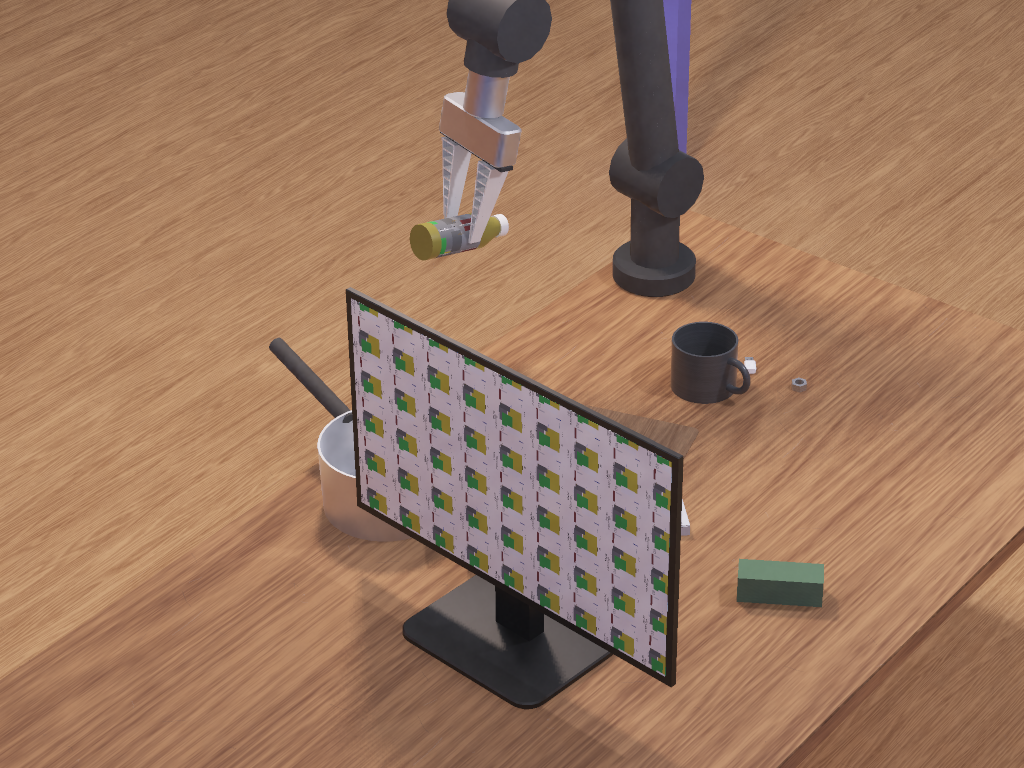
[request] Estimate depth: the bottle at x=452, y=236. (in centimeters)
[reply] 332
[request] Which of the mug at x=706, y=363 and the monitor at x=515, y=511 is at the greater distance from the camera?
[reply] mug
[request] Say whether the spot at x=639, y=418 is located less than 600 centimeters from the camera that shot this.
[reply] yes
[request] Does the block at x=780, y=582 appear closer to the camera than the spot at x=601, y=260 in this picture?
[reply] yes
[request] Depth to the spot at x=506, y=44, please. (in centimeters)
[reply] 317
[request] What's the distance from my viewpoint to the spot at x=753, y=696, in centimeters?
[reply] 289
